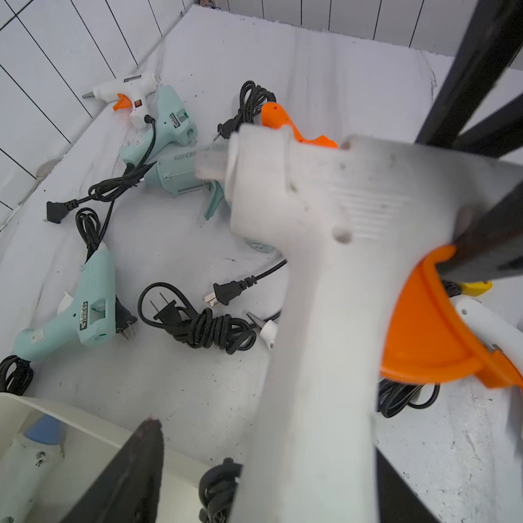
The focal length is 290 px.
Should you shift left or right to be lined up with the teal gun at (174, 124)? Left.
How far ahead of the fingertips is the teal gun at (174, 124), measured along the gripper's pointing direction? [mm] Approx. 365 millimeters.
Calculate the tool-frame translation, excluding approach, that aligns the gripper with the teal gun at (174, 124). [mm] Left by 86 millimeters and up by 65 millimeters.
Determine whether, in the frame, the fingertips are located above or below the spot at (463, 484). Above.
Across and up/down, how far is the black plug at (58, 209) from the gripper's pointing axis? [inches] Left by 9.3 inches and down by 1.1 inches.
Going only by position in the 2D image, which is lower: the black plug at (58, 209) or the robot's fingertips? The robot's fingertips.
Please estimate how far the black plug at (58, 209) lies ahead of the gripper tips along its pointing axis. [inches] Approx. 12.1 inches.
